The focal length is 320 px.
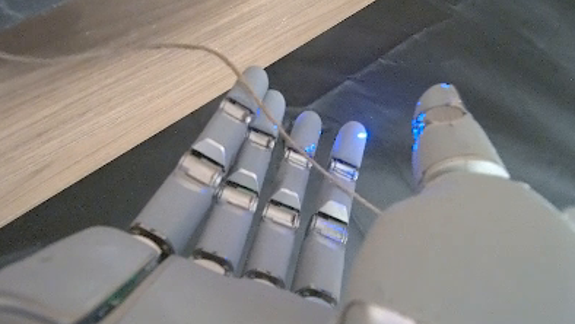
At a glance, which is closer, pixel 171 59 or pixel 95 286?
pixel 95 286

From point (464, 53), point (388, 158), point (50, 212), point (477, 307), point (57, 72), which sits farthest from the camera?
point (464, 53)

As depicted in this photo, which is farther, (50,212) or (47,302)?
(50,212)

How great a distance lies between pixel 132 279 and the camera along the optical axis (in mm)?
68

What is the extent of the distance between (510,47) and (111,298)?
0.767 m

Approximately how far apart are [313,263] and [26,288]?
2.92 inches

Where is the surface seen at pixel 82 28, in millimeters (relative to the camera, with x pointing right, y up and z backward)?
(-105, 62, -174)

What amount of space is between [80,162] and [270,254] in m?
0.297

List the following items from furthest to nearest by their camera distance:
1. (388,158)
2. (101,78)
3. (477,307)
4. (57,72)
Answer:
(388,158) → (101,78) → (57,72) → (477,307)

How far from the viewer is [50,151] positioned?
0.850 feet

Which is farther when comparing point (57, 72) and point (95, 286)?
point (57, 72)

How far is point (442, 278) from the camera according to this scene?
0.174 ft

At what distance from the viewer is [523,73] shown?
2.079ft

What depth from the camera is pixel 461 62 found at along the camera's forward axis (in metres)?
0.599

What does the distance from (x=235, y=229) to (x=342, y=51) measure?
464 millimetres

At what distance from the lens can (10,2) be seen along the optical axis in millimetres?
136

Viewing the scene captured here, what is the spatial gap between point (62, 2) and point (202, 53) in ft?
0.480

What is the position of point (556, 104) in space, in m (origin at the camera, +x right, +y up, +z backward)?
(0.508, 0.096, -0.636)

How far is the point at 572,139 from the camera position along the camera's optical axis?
2.046ft

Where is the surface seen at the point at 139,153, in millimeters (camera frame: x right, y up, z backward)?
(-175, 7, -383)

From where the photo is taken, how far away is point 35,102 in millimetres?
198

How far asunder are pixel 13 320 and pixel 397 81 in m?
0.554

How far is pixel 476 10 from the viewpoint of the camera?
2.118ft
